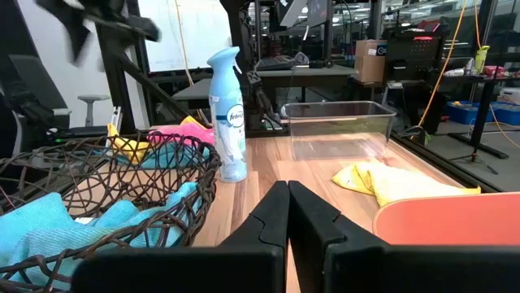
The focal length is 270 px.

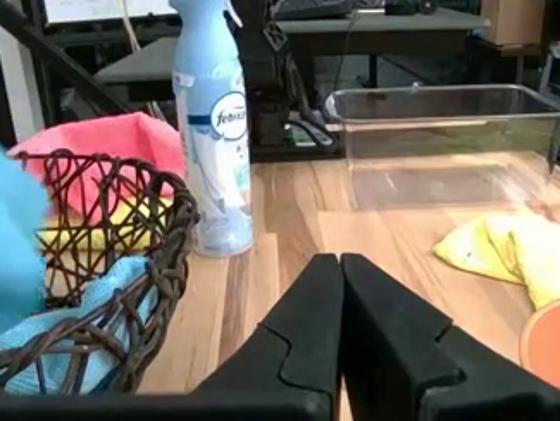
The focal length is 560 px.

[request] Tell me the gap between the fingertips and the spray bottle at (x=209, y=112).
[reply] 14.7 inches
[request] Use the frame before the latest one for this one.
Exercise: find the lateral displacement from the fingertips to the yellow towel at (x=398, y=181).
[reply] right 8.8 inches
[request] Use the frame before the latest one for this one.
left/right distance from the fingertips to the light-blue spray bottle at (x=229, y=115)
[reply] left 2.9 inches
